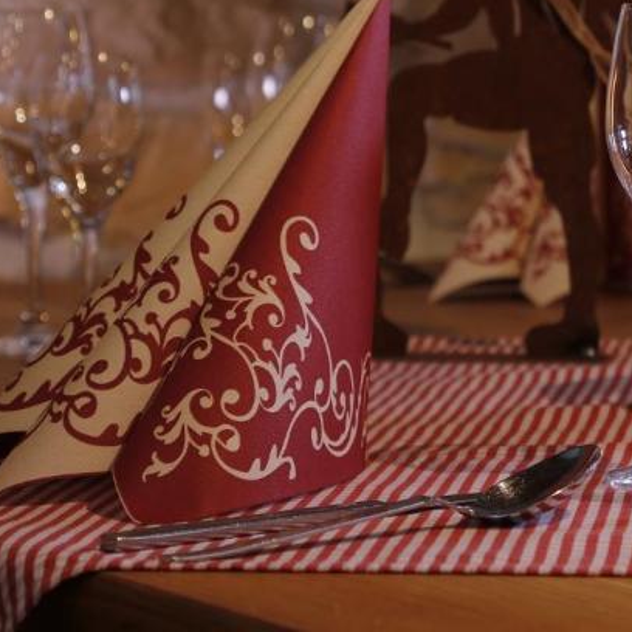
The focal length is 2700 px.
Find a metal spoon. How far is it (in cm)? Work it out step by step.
Position in the image: (338, 516)
Edges: (106, 550), (595, 463)
Apparent span = √((595 - 106)² + (550 - 463)²) = 497 px
Real span ≈ 18.3 cm
Distance from the camera = focal length × real span / apparent span = 2700 × 18.3 / 497 = 99.4 cm
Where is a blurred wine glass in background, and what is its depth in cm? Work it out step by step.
Position in the image: (22, 121)
Edges: (22, 357), (37, 8)
Apparent span = √((37 - 22)² + (357 - 8)²) = 349 px
Real span ≈ 18.1 cm
Distance from the camera = focal length × real span / apparent span = 2700 × 18.1 / 349 = 140.0 cm
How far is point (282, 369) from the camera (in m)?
1.05
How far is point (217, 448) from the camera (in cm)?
102.3
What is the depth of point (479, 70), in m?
1.40
